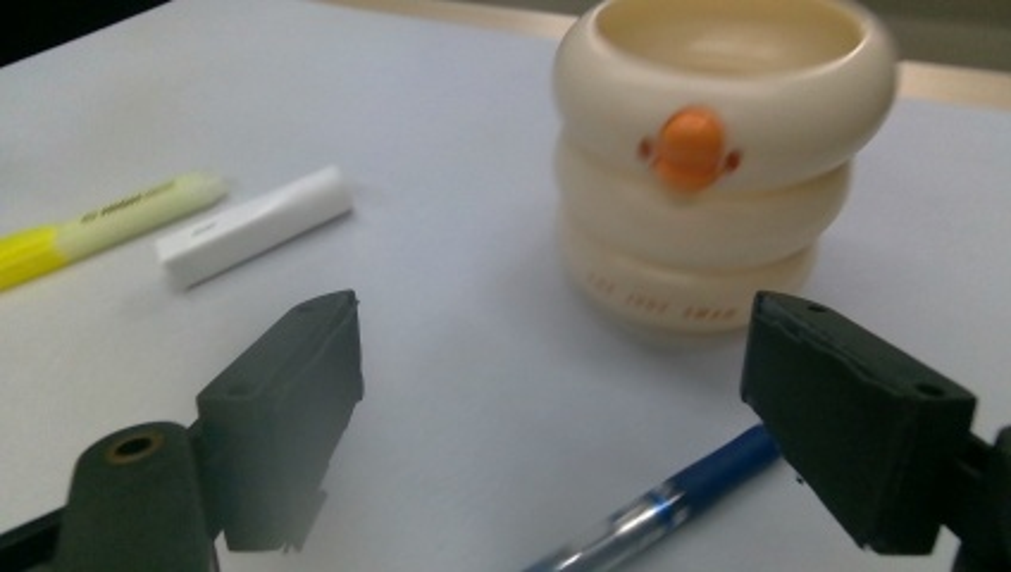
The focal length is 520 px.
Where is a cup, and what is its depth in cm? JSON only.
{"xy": [716, 179], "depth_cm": 14.1}
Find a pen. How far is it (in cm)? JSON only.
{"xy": [666, 501], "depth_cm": 14.7}
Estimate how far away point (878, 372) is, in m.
0.067
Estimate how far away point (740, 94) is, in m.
0.132
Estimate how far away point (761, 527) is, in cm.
15.0
